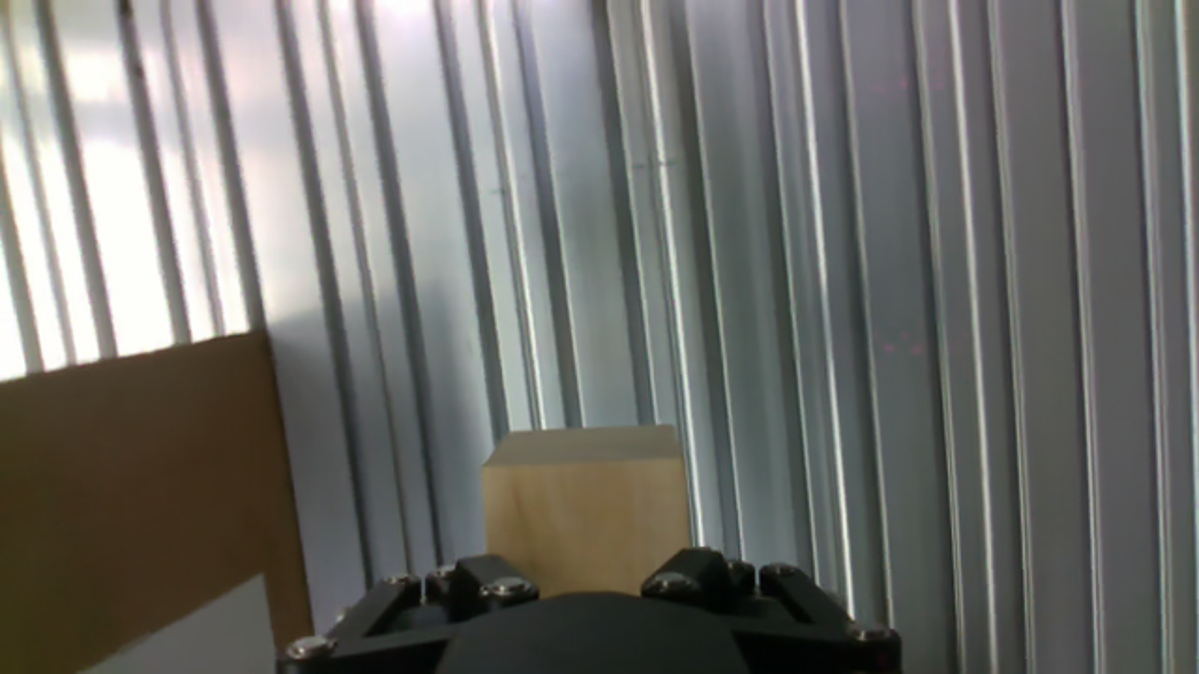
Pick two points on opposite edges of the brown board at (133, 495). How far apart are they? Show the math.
Physical span ≈ 12.2 cm
Edge pixels: (113, 359), (154, 630)
Span in pixels = √((154 − 113)² + (630 − 359)²) = 274 px
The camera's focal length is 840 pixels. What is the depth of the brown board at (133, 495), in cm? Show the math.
Depth = focal length × physical span / span in pixels = 840 × 12.2 / 274 = 37.4 cm
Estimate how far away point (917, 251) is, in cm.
45.6
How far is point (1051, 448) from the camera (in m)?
0.469
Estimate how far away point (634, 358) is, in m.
0.460
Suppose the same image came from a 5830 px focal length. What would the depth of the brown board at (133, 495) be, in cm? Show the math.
Depth = focal length × physical span / span in pixels = 5830 × 12.2 / 274 = 259.6 cm
